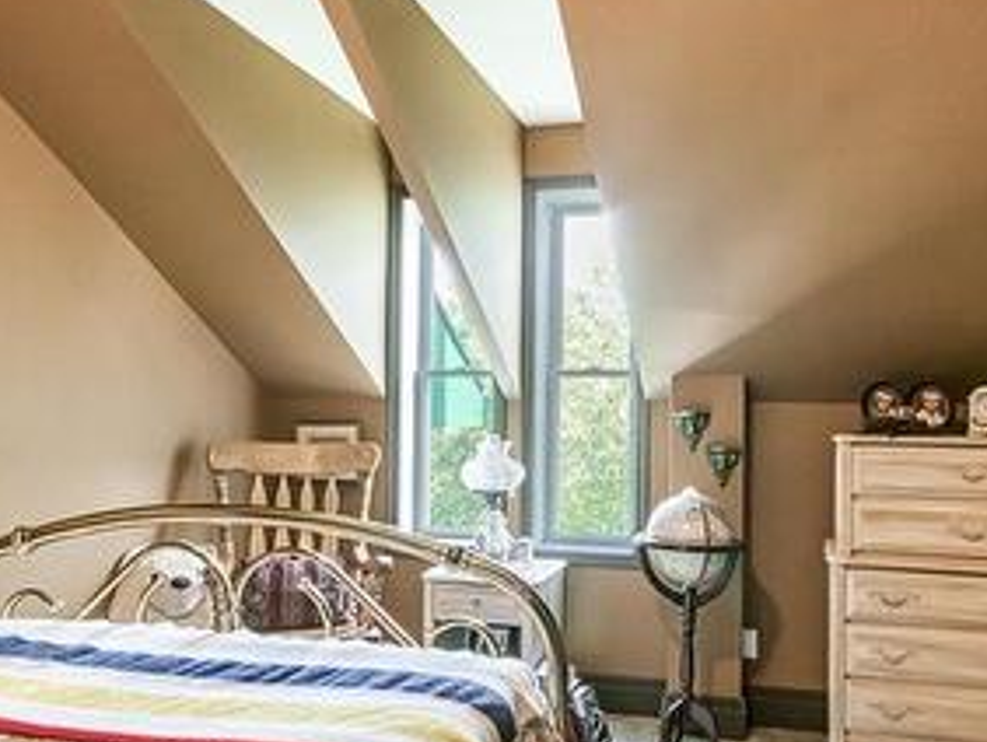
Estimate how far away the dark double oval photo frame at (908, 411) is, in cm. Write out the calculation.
Opposite edges: (860, 407), (956, 407)
Physical size ≈ 36.0 cm
Size in the image = 956 − 860 = 96 px
Focal length ≈ 890 px
Depth = focal length × physical size / size in the image = 890 × 36.0 / 96 = 333.8 cm
